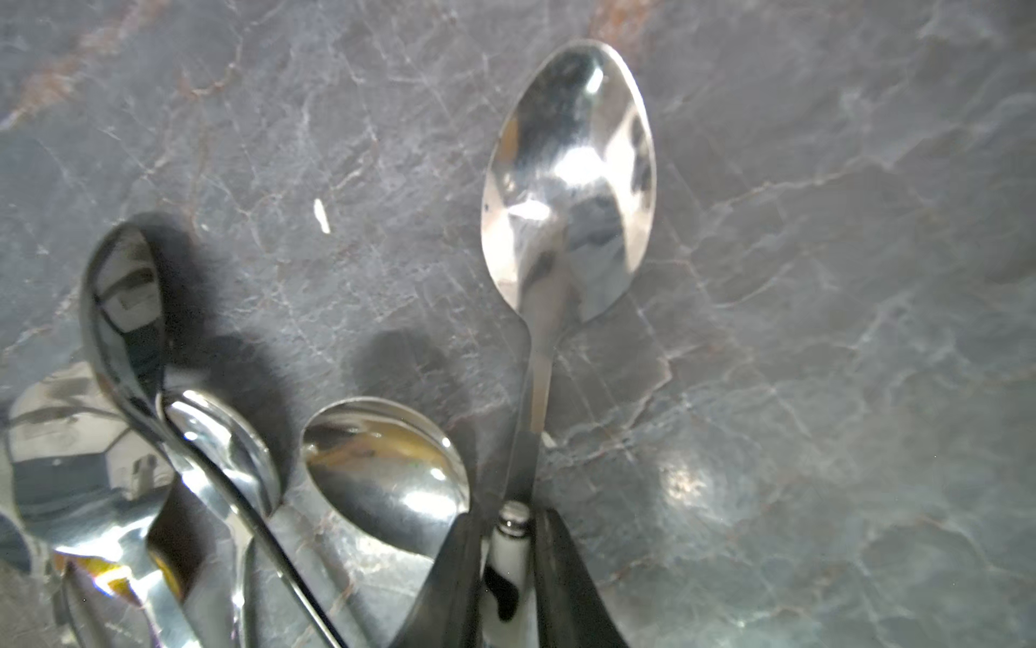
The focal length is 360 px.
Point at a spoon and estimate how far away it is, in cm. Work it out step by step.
Pixel: (570, 176)
Opposite edges: (486, 261), (630, 282)
Size in the image = sqrt((630 - 486)^2 + (282 - 261)^2) = 146 px
Real size ≈ 3.5 cm
Distance from the camera = focal length * real size / size in the image = 360 * 3.5 / 146 = 8.6 cm
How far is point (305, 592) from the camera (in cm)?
10.8
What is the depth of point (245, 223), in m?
0.102
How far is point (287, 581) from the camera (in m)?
0.106
